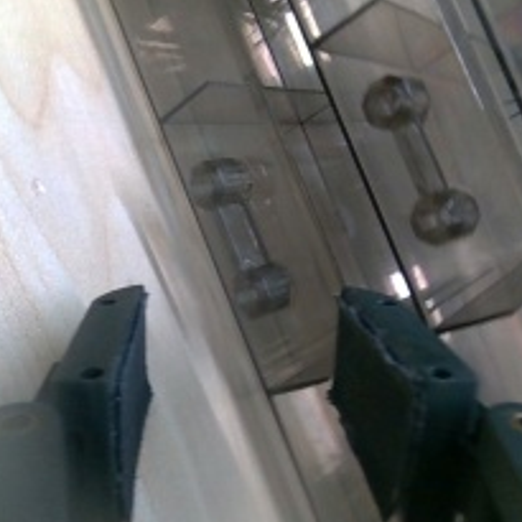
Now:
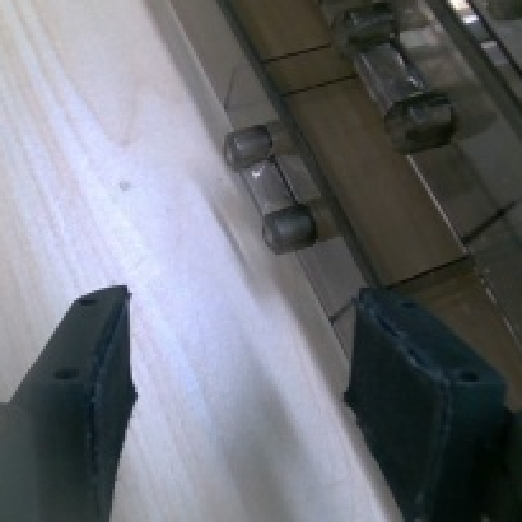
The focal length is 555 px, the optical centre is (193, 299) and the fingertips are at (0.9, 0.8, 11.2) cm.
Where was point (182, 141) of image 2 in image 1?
[105, 144]
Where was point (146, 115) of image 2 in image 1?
[61, 97]
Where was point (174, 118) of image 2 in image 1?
[94, 111]
